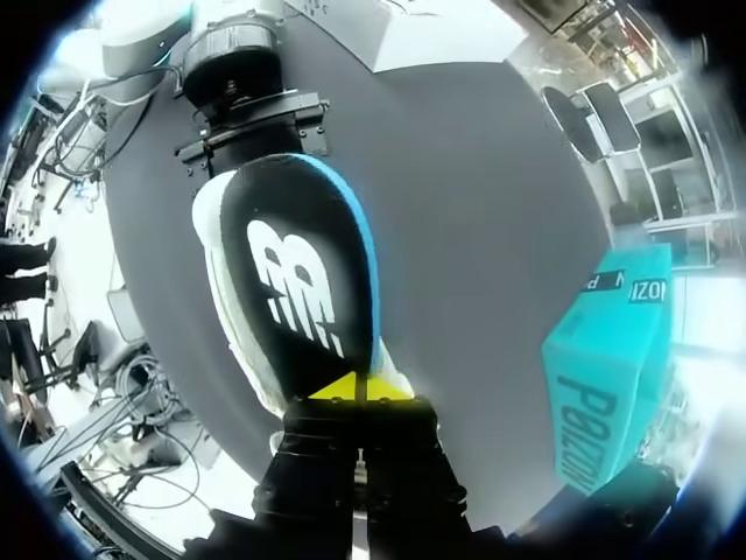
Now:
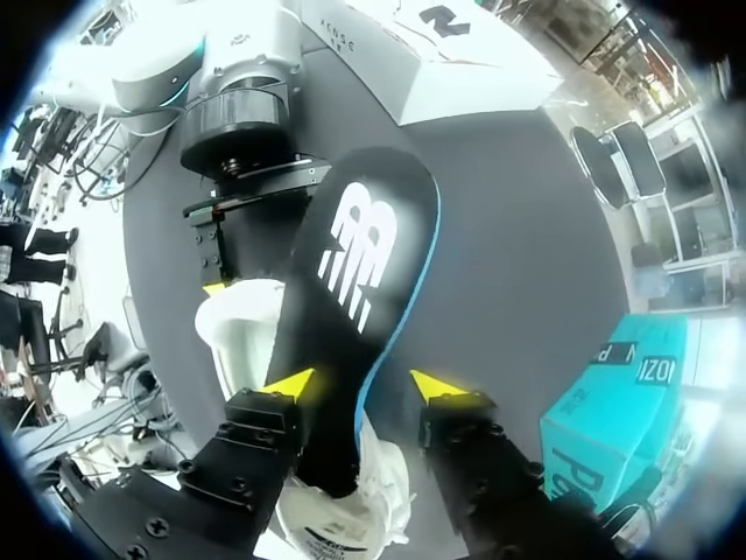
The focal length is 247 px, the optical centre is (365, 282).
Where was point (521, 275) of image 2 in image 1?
[502, 200]
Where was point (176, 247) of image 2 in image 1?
[160, 199]
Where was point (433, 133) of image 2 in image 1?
[405, 79]
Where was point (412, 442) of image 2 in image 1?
[415, 373]
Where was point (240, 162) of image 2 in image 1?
[238, 84]
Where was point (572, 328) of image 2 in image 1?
[559, 256]
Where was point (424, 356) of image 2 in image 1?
[417, 275]
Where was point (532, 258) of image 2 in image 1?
[510, 186]
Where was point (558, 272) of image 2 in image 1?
[538, 201]
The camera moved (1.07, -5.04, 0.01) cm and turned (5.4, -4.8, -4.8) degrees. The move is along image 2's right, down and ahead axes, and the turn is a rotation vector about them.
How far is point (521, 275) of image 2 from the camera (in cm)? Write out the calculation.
In image 1: (502, 200)
Lens distortion: too large to triangulate
Estimated depth ~ 23.7 cm
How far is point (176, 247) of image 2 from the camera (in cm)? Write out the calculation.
In image 1: (160, 199)
Lens distortion: too large to triangulate
Estimated depth ~ 21.0 cm
